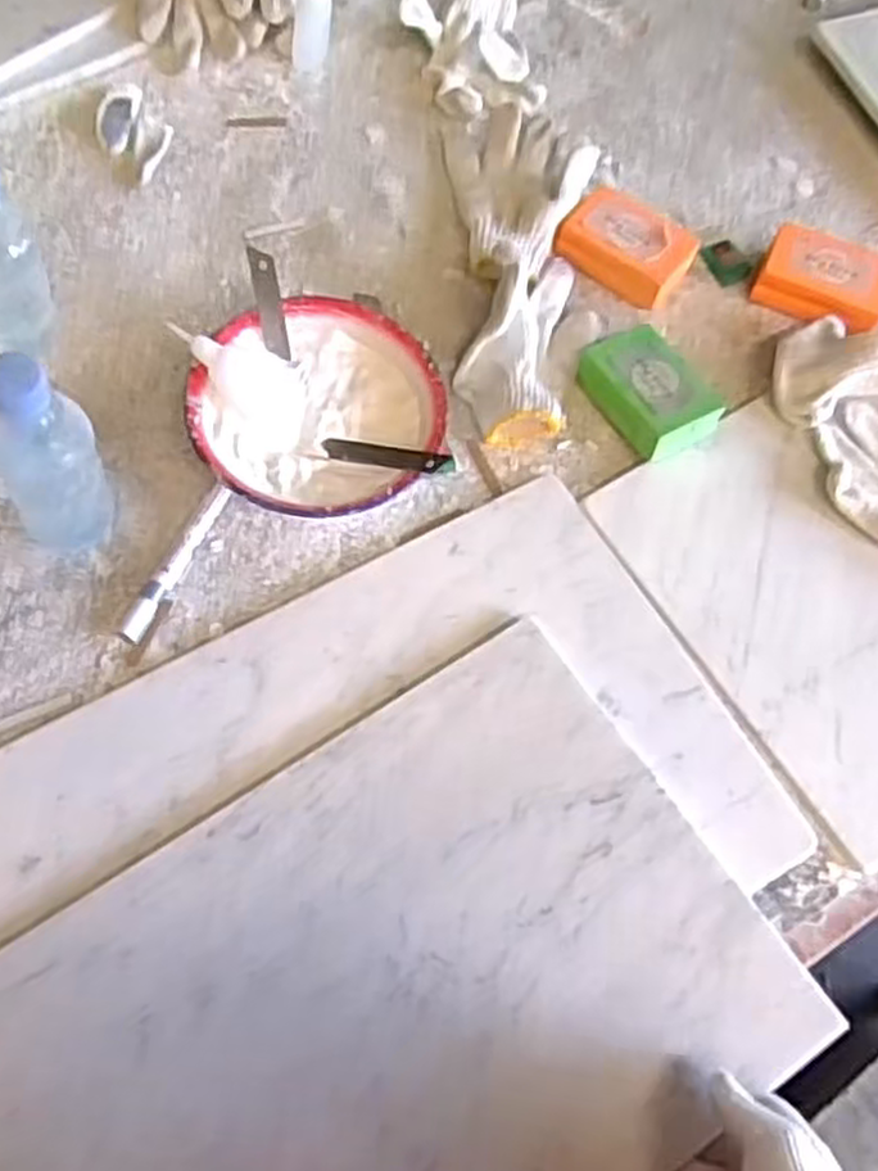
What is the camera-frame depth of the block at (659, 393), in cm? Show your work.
Opposite edges: (603, 336), (694, 445)
Actual span across the line of sight ≈ 10.2 cm
Apparent span = √((694 − 603)² + (445 − 336)²) = 142 px
Focal length ≈ 940 px
Depth = focal length × actual span / apparent span = 940 × 10.2 / 142 = 67.5 cm
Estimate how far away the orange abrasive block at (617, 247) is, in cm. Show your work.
Opposite edges: (572, 210), (681, 282)
Actual span across the line of sight ≈ 10.0 cm
Apparent span = √((681 − 572)² + (282 − 210)²) = 131 px
Depth = focal length × actual span / apparent span = 940 × 10.0 / 131 = 71.8 cm
